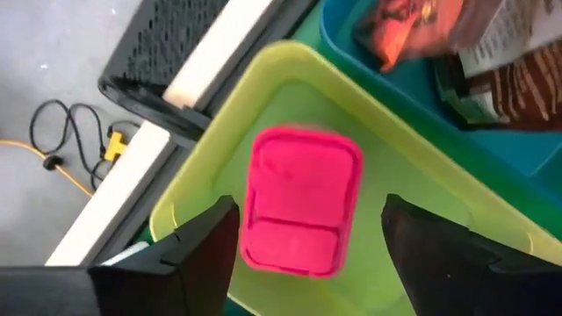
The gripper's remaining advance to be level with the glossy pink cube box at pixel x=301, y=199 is 0.9 cm.
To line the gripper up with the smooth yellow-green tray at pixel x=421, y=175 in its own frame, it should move 8.6 cm right and 2.2 cm down.
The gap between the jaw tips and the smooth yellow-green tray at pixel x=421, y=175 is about 12.4 cm.
